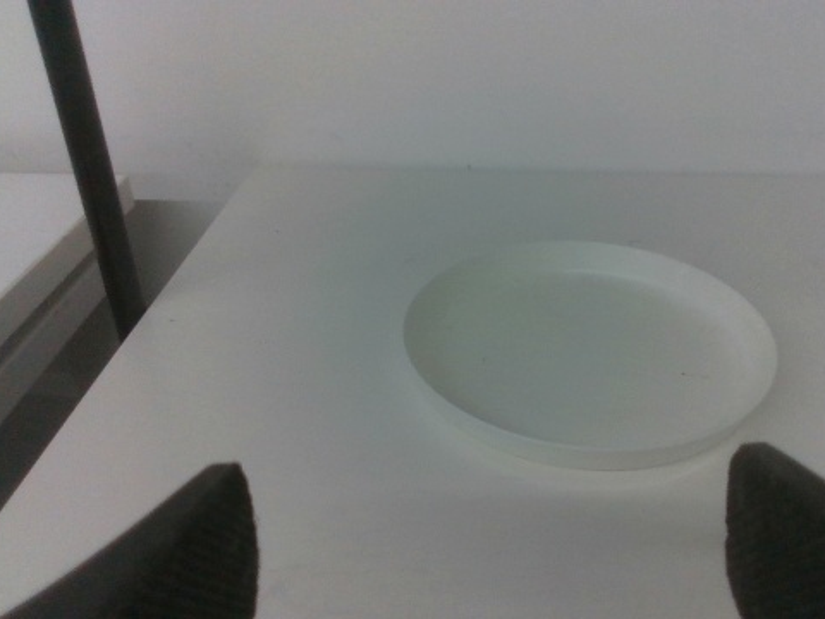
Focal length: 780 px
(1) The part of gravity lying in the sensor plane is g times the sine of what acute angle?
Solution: 59 deg
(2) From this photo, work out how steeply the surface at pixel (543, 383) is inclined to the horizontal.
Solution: 0 deg
